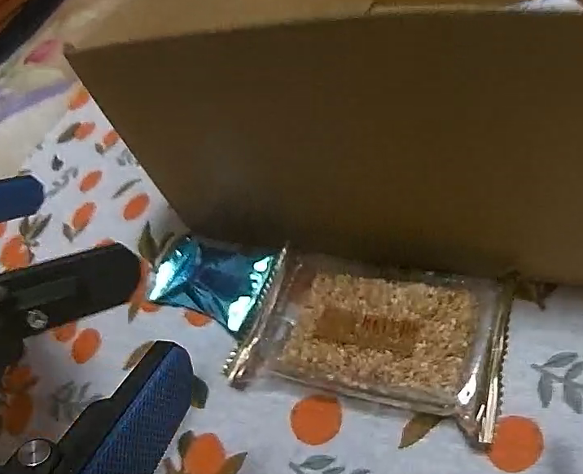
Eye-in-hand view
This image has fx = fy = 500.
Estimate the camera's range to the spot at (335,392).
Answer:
~18 centimetres
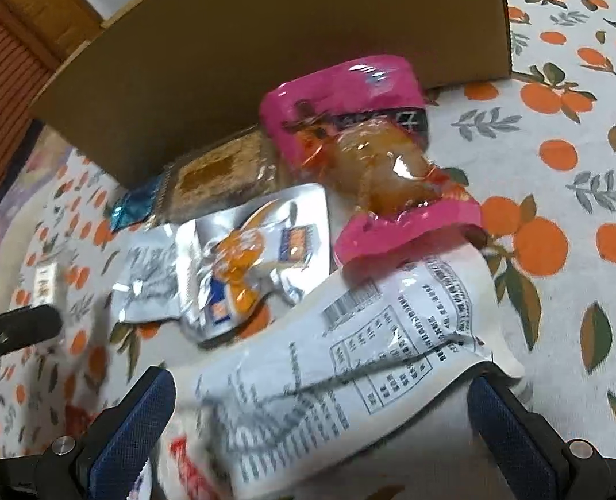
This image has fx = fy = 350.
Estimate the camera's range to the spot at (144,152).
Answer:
~24 centimetres
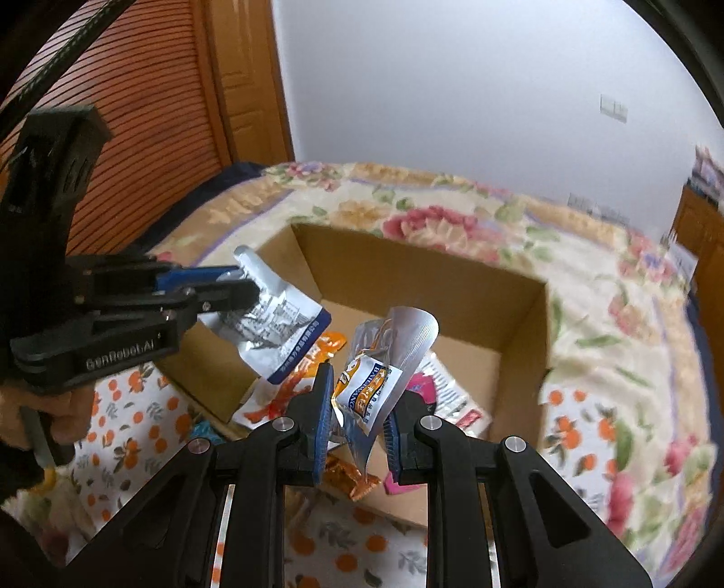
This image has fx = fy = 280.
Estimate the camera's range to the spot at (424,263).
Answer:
~29 centimetres
